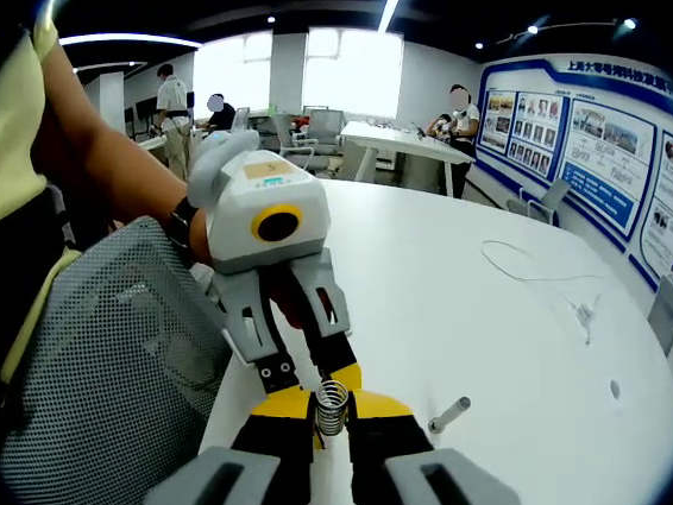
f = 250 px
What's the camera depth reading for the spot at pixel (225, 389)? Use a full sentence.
The spot at pixel (225, 389) lies at roughly 19.9cm from the camera.
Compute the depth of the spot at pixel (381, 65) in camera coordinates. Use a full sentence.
In camera coordinates, the spot at pixel (381, 65) has a depth of 333.3cm.
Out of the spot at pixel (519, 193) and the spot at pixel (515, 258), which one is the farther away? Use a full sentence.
Checking the spot at pixel (519, 193) against the spot at pixel (515, 258), the farther from the camera turns out to be the spot at pixel (519, 193).
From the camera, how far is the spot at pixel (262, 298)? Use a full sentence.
From the look of it, the spot at pixel (262, 298) is 15.5cm from the camera.
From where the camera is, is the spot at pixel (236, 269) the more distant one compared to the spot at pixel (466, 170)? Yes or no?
No.
